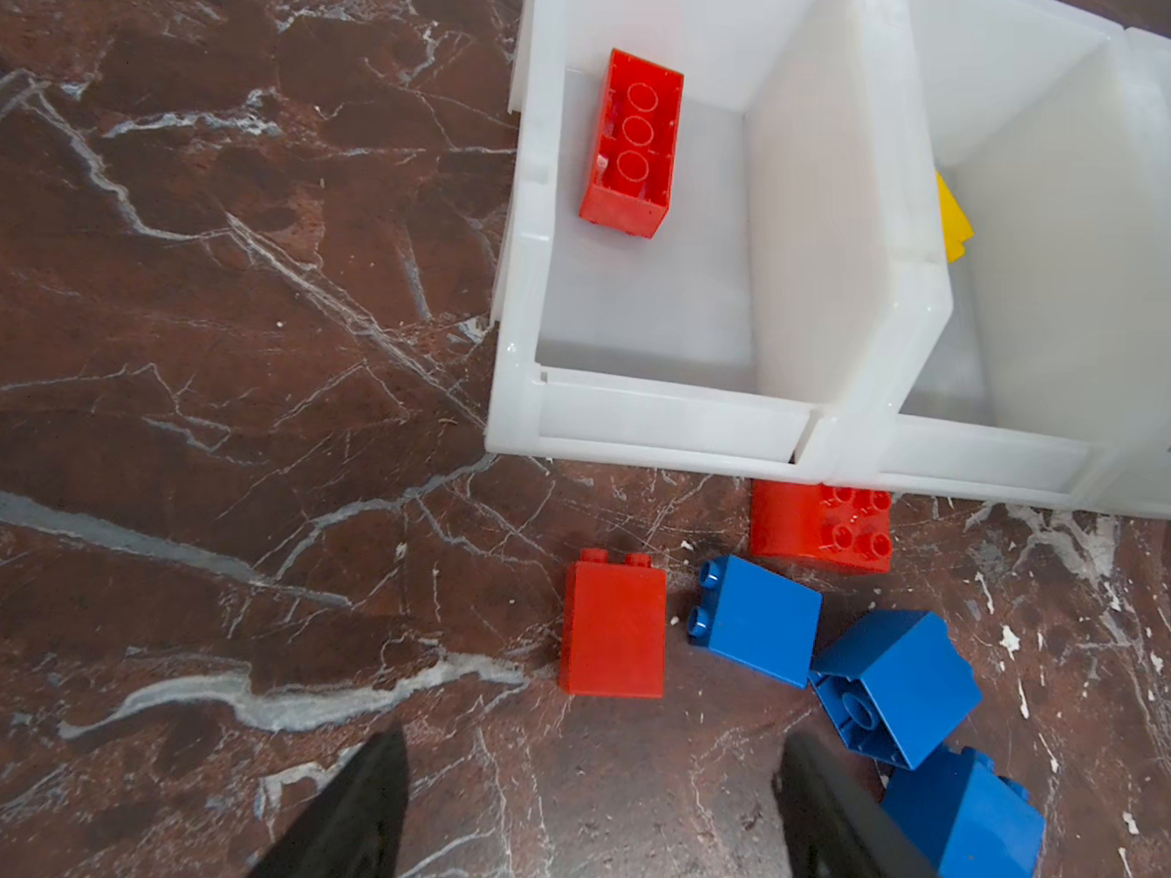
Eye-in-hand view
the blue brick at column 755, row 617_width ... 0.042 meters
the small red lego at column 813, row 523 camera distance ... 0.218 meters
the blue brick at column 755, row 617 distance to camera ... 0.206 meters
